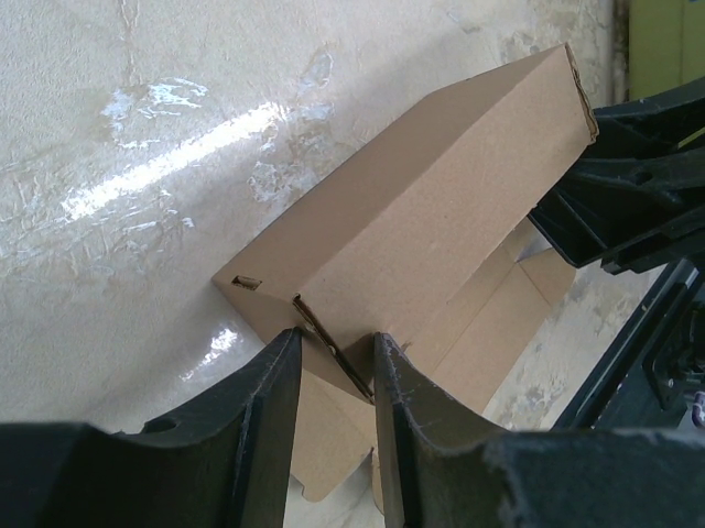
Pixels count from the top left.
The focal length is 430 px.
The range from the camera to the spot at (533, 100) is 18.8 cm.
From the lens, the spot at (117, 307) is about 18.3 cm away.
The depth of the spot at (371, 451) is 25.9 cm.
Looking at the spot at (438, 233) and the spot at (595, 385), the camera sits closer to the spot at (438, 233).
